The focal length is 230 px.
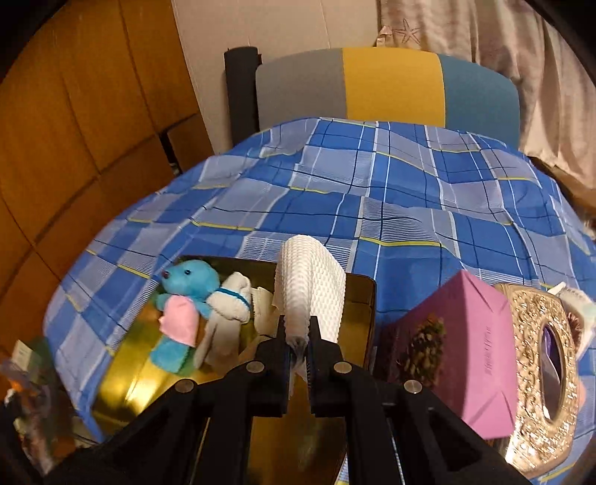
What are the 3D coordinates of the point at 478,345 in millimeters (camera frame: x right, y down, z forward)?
(94, 44, 84)

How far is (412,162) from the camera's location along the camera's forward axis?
0.477 meters

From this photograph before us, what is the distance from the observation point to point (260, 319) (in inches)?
8.58

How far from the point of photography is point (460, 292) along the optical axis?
110 millimetres

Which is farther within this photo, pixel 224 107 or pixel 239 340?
pixel 224 107

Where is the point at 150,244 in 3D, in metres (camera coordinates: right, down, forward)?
(-0.327, -0.037, 0.441)

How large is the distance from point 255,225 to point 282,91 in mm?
705

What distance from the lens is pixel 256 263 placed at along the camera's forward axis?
0.870 ft

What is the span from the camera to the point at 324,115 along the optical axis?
29.29 inches

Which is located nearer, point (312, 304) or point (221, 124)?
point (312, 304)

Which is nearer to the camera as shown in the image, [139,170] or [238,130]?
[139,170]

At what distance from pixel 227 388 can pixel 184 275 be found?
0.723ft

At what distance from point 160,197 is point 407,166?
0.727 metres

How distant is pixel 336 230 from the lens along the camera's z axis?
352 mm

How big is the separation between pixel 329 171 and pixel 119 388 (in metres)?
0.559

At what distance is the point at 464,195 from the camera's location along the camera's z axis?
16.25 inches

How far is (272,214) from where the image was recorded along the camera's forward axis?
0.414m

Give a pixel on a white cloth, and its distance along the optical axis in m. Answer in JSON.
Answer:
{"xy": [309, 287], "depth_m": 0.117}
